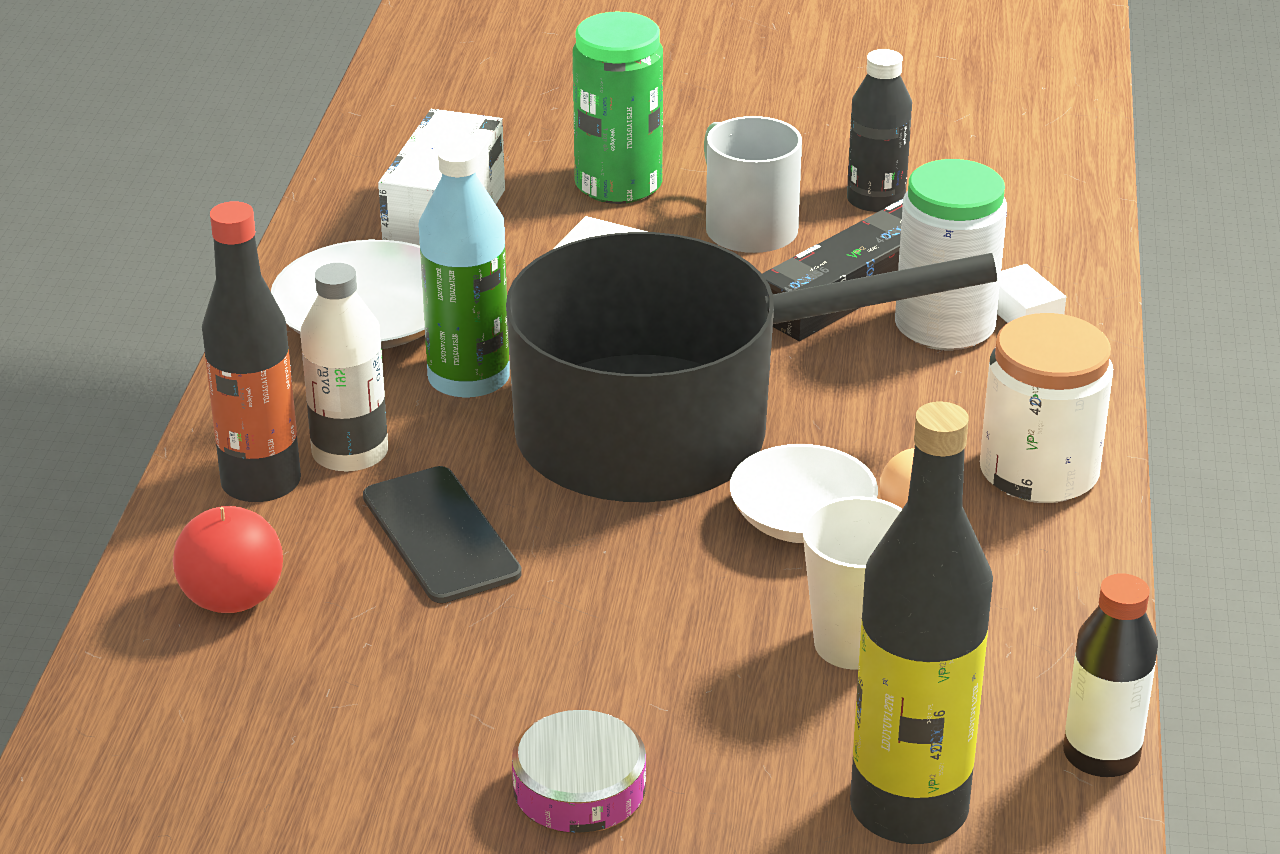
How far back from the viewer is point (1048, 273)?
2.120m

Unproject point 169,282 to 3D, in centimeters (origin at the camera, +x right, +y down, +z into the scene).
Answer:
(-67.1, -20.6, 357.7)

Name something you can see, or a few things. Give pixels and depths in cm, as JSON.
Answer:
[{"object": "mug", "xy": [752, 183], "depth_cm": 210.8}, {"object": "pot", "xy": [663, 329], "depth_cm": 199.7}]

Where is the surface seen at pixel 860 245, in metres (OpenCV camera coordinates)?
(0.183, -0.150, 2.077)

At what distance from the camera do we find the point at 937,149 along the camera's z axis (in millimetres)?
2294

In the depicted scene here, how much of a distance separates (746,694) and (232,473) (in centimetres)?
43.2

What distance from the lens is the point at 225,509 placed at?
5.712 feet

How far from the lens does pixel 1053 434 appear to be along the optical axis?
181.5 cm

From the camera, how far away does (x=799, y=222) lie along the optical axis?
218.8 centimetres

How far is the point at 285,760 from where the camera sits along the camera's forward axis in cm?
163.3

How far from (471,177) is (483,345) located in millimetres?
139

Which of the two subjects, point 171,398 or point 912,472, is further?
point 171,398

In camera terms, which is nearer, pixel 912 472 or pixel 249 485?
pixel 912 472

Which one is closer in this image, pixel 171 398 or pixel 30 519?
pixel 30 519

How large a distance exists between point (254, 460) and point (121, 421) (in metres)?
1.514

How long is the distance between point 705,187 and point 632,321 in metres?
0.283

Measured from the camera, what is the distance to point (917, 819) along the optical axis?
5.113ft

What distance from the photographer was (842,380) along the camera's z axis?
1.990m
